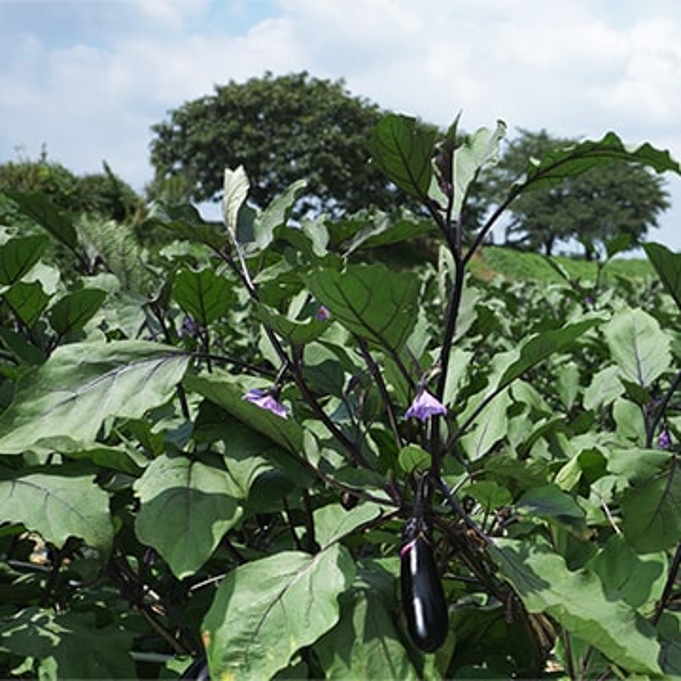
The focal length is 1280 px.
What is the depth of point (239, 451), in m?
1.187
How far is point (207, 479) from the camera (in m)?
1.188
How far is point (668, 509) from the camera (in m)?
1.188
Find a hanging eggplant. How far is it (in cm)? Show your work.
Position in the image: (422, 581)
Opposite edges: (422, 477), (428, 651)
Apparent size = sqrt((428 - 422)^2 + (651 - 477)^2) = 174 px
Actual size: about 16.0 cm
Distance = focal length * actual size / apparent size = 1280 * 16.0 / 174 = 117.7 cm
